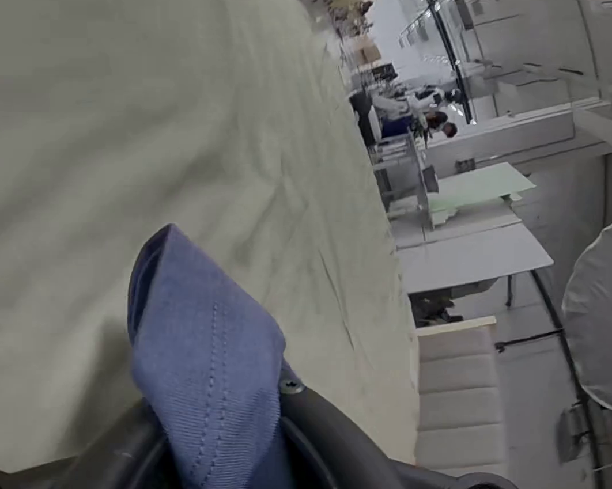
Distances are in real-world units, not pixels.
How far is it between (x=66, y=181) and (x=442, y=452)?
1.284m

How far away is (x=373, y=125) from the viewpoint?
13.068 ft

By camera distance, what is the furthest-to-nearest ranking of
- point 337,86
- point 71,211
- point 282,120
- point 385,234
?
point 385,234
point 337,86
point 282,120
point 71,211

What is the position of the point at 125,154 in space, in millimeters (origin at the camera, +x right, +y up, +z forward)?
(-94, 48, 151)

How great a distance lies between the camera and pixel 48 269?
103mm

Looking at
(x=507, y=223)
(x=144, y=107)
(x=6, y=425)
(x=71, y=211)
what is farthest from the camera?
(x=507, y=223)

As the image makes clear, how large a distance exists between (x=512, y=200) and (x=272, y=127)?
466.9 centimetres

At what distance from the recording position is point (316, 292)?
375 millimetres

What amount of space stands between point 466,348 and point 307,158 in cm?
123.7

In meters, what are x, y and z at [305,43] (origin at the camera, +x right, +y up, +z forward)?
(0.016, 0.436, 0.633)

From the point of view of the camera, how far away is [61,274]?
0.355 feet

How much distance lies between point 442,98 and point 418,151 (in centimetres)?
79.2

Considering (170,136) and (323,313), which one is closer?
(170,136)

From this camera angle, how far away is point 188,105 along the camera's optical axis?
0.681ft

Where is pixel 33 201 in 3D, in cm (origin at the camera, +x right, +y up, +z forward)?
(-10.8, 1.6, 9.9)

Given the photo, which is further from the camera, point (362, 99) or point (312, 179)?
point (362, 99)

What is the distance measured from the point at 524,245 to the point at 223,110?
357.5cm

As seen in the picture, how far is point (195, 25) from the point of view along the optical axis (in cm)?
23.4

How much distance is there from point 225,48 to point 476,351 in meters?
1.430

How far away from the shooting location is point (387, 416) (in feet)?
2.238

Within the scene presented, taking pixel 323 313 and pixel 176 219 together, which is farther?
pixel 323 313

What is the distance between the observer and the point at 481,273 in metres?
2.879

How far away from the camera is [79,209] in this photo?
12.0 cm
